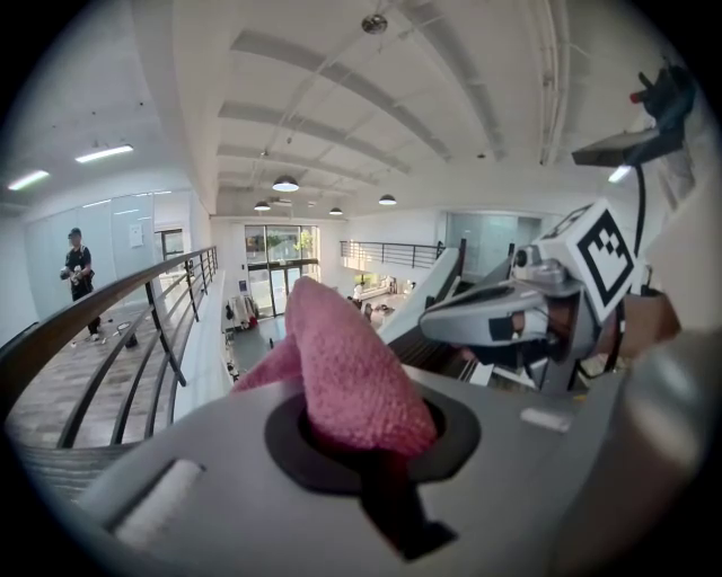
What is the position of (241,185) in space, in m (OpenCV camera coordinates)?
(-4.321, -3.439, 4.880)

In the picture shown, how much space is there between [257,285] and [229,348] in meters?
3.610

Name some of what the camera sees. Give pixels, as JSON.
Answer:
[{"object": "cloth", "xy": [345, 371]}]

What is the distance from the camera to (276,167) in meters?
4.298

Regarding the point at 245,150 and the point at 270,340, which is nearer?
the point at 245,150

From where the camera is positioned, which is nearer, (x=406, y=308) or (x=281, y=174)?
(x=406, y=308)

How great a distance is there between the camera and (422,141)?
10.128ft

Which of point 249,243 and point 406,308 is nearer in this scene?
point 406,308

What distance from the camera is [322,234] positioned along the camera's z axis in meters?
7.925

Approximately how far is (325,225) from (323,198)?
4.435 feet

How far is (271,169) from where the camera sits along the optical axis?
14.277 ft

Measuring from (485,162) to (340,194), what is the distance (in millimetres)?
5628

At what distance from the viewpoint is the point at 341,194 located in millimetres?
6882

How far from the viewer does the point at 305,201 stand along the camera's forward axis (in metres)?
5.643

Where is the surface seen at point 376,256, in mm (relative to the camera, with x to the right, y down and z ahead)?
(601, -1038, 7142)

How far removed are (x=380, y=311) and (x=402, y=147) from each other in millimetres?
6418

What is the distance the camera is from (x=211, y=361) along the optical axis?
1.159m

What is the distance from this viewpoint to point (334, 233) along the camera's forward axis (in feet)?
27.327
